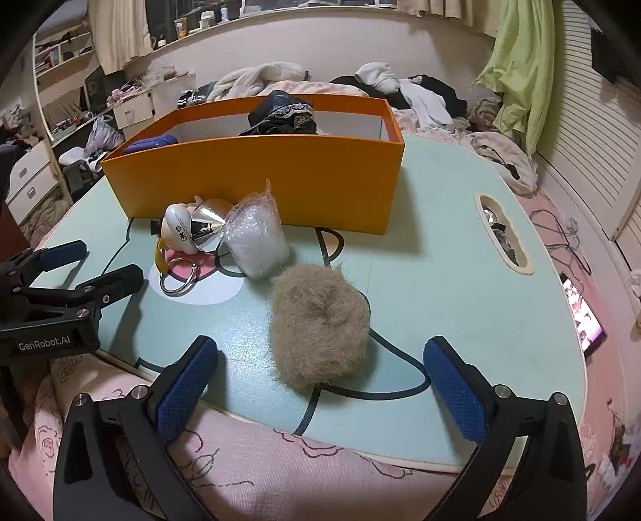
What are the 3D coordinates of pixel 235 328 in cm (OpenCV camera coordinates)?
(-4.4, 3.1, 12.2)

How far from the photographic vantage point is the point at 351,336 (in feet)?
0.30

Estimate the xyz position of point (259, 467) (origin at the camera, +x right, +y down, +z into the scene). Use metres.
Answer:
(-0.019, 0.064, 0.059)

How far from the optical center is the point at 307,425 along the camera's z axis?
0.298ft

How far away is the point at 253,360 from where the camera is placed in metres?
0.11

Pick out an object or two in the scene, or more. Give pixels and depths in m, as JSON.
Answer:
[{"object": "keychain toy", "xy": [188, 228], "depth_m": 0.135}]

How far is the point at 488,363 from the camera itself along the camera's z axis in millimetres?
103

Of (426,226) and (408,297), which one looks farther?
(426,226)

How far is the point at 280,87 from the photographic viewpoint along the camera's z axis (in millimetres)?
534

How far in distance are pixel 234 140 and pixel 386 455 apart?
174 millimetres

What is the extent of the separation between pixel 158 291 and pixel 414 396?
0.522ft

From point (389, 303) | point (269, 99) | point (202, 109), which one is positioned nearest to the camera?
point (389, 303)

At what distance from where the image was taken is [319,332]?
0.294 ft

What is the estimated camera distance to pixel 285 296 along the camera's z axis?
3.84 inches

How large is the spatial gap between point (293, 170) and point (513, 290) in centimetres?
16.6

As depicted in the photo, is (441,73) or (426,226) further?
(441,73)

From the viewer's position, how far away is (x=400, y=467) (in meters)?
0.07

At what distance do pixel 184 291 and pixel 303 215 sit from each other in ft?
0.30
